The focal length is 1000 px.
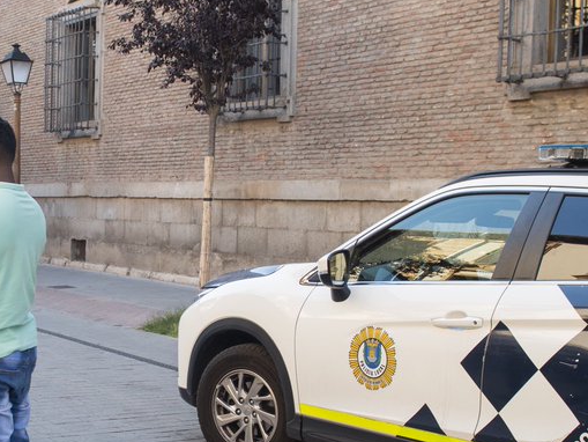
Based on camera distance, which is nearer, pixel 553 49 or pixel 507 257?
pixel 507 257

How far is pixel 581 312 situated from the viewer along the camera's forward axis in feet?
13.8

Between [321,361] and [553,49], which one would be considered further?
[553,49]

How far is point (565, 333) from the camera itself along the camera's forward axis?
422cm

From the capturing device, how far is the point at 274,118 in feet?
46.6

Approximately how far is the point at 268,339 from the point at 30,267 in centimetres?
222

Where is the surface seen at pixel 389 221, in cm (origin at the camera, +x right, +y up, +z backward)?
(48, 0, -519)

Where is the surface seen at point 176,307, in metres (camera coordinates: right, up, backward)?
(-1.55, -1.13, -13.09)

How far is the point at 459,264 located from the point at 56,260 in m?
15.9

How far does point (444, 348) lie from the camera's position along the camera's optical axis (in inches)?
181

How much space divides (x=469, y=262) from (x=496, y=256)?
15 centimetres

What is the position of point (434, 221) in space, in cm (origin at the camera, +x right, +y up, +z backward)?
(68, 0, -502)

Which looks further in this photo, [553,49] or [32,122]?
[32,122]

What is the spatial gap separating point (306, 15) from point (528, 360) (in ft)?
32.7

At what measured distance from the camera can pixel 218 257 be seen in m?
15.1

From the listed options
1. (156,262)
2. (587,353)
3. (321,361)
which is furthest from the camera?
(156,262)

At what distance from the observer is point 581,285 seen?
14.1 feet

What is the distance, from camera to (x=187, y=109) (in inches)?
628

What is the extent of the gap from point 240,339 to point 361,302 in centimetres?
106

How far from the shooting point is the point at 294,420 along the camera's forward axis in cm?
536

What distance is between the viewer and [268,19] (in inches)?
472

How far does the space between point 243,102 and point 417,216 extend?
9.81 metres

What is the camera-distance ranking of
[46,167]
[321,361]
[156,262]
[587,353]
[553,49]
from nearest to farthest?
[587,353]
[321,361]
[553,49]
[156,262]
[46,167]
